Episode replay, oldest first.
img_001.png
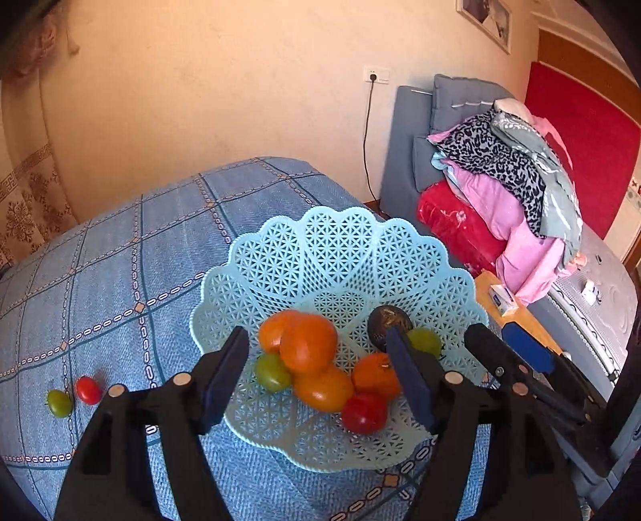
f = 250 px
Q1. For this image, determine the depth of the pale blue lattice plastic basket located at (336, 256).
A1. 24.3 cm.

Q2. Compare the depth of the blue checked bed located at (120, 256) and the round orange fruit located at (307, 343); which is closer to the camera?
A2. The round orange fruit.

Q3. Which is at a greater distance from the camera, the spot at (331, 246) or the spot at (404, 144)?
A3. The spot at (404, 144).

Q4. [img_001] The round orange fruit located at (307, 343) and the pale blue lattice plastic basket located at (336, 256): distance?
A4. 11.5 cm.

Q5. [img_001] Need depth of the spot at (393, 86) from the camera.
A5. 106.1 cm.

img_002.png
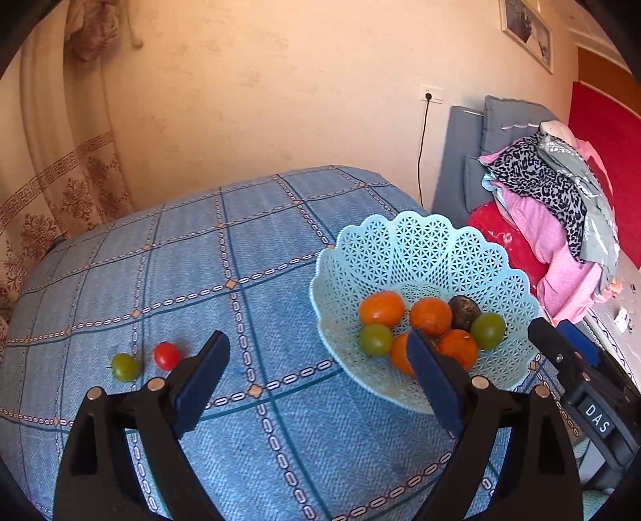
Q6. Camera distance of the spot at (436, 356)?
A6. 8.4 cm.

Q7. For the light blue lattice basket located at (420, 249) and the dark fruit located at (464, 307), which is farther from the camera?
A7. The light blue lattice basket.

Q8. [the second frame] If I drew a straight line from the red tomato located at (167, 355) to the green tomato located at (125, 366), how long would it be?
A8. 5.0 cm.

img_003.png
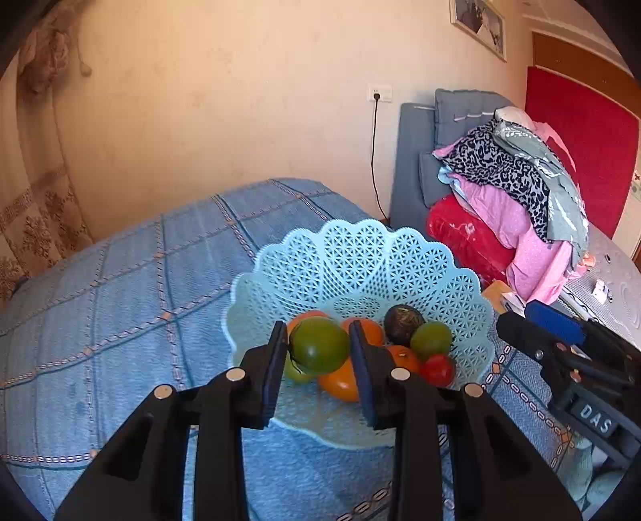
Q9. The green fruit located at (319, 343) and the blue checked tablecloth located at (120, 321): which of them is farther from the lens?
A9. The blue checked tablecloth.

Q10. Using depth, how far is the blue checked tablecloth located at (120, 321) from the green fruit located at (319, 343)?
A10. 26.8 cm.

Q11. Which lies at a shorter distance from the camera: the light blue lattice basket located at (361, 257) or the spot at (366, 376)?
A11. The spot at (366, 376).

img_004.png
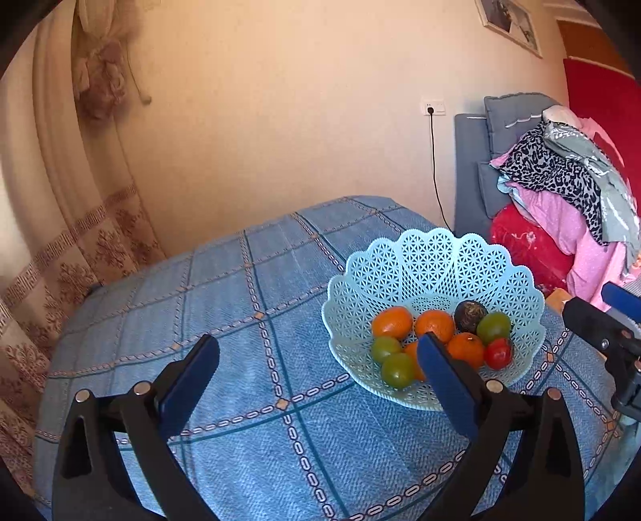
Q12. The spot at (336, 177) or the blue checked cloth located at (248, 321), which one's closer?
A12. The blue checked cloth located at (248, 321).

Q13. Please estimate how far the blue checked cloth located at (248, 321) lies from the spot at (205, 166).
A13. 88.2 cm.

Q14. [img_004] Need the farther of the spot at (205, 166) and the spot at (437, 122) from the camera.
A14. The spot at (437, 122).

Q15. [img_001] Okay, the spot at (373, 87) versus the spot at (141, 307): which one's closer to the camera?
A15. The spot at (141, 307).

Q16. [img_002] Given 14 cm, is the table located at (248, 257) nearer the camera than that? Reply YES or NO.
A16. NO.

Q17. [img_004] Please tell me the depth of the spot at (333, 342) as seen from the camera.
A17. 19.1 cm.

